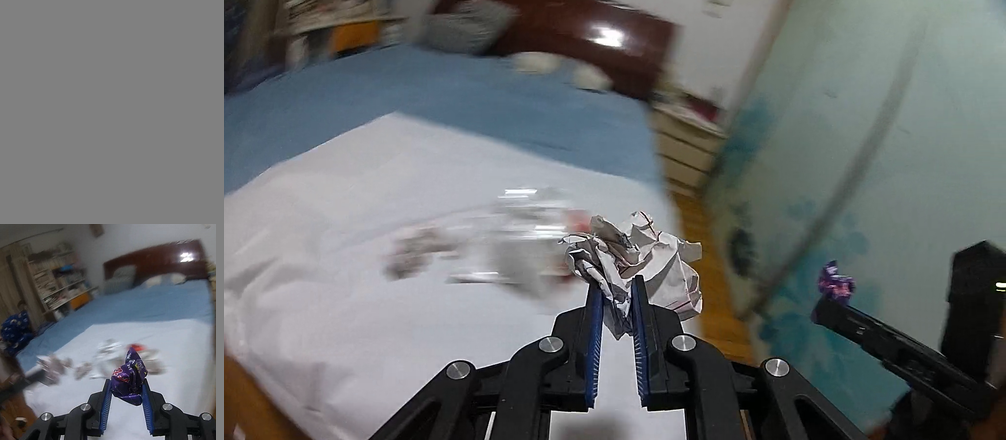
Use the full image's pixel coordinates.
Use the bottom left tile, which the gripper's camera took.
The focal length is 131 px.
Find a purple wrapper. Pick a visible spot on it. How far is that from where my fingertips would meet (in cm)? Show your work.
Where the fingertips would meet: at (128, 383), depth ≈ 12.9 cm
Purple wrapper: at (128, 375), depth ≈ 11.7 cm
Forward = object depth - fingertip depth = 11.7 - 12.9 = -1.2 cm
Right of the fingertips ≈ 0.1 cm
Down from the fingertips ≈ -1.1 cm
Straight-line distance = sqrt(forward^2 + right^2 + down^2) = sqrt((-1.2)^2 + 0.1^2 + (-1.1)^2) = 1.6 cm
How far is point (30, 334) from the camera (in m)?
1.591
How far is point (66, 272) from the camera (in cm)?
224.4
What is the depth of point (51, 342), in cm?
110.6
